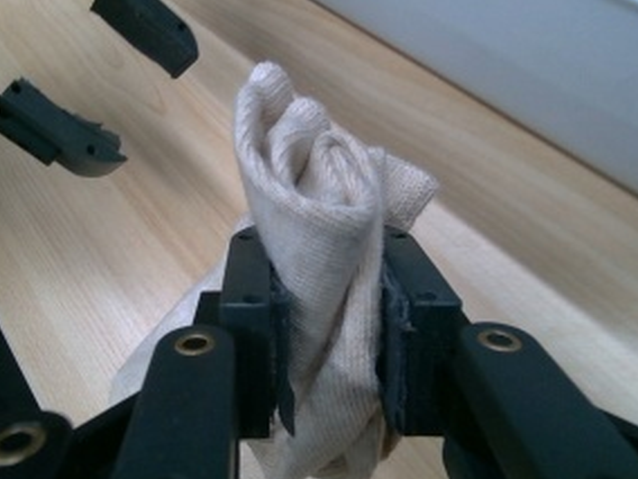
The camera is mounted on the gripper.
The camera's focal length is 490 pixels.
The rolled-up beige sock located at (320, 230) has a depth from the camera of 3.1 inches.
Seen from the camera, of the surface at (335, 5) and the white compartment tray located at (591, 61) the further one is the surface at (335, 5).
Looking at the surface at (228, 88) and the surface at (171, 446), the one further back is the surface at (228, 88).
